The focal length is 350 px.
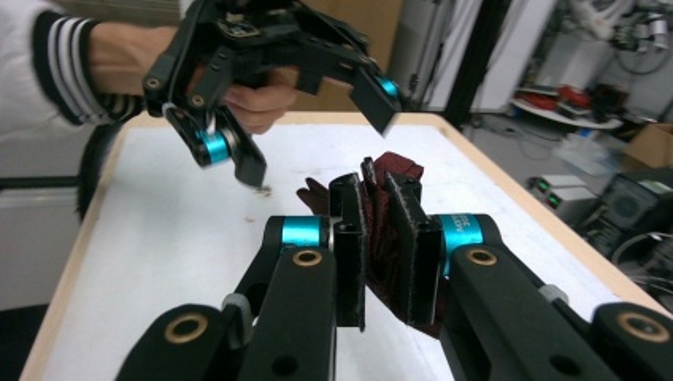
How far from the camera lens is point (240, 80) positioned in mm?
224

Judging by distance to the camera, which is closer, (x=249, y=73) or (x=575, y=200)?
(x=249, y=73)

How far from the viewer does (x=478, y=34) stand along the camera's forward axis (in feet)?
4.063

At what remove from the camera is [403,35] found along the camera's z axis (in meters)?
2.274

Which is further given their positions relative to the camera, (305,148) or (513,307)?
(305,148)

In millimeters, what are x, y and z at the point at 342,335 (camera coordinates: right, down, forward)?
(4, 118, 278)

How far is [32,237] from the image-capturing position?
1243 millimetres

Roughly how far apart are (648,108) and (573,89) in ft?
2.314

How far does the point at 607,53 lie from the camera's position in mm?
2720

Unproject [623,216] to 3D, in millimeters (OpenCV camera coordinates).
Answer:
(1086, 102, 1299)

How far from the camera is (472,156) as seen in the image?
61.7 cm

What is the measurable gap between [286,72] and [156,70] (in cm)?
9.7

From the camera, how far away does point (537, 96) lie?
2640 mm

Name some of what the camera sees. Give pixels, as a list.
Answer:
- cloth (397, 169)

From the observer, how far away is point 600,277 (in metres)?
0.397

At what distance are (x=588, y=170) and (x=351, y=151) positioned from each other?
220.5 centimetres

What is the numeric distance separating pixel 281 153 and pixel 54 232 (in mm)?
1262
